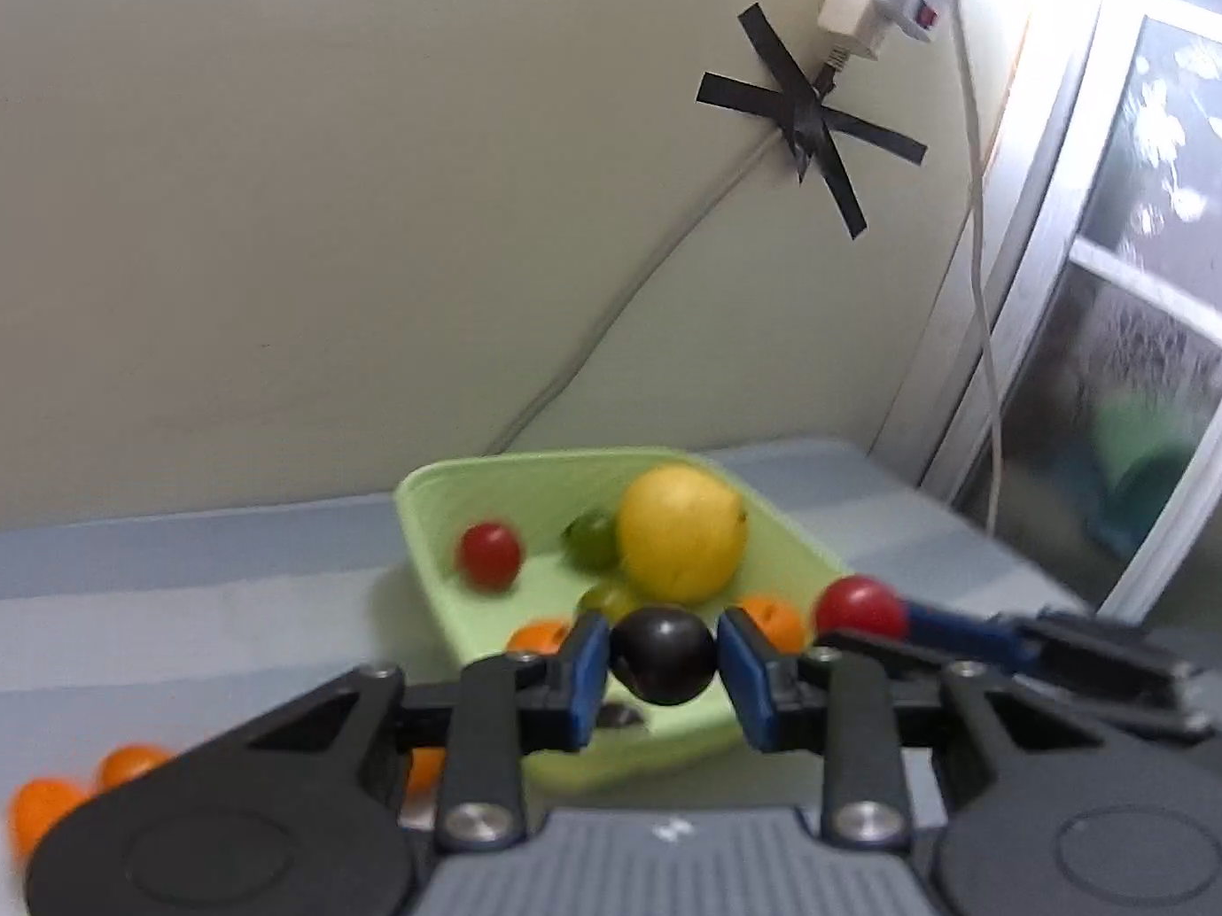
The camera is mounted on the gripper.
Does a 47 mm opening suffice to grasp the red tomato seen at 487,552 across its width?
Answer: Yes
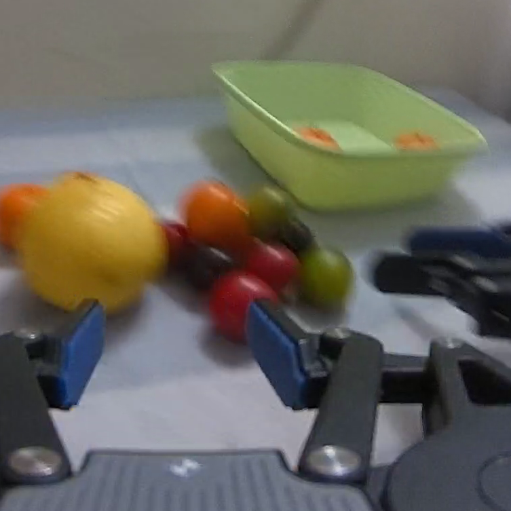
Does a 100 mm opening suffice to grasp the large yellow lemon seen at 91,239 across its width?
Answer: Yes
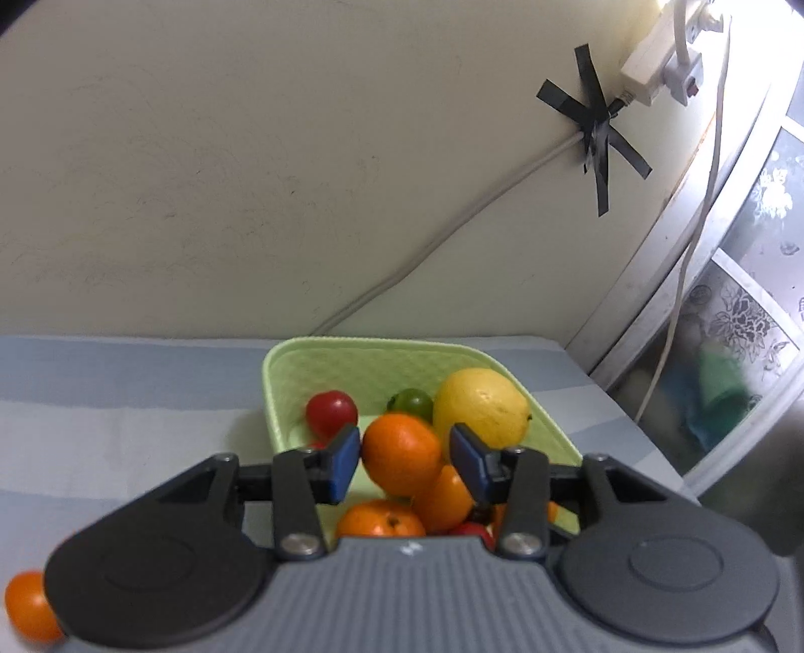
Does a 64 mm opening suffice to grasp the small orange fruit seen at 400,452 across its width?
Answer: Yes
